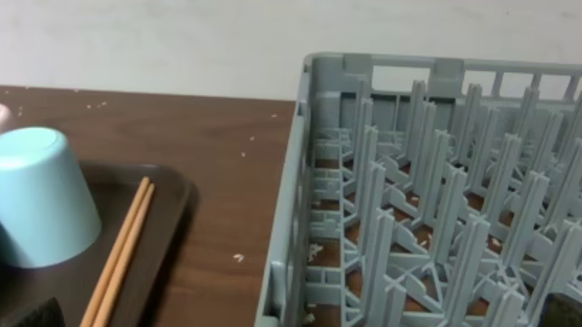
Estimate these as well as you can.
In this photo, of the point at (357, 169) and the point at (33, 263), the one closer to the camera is the point at (33, 263).
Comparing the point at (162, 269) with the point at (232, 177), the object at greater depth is the point at (232, 177).
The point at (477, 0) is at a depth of 20.8 in.
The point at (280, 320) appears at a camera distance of 7.4 in.
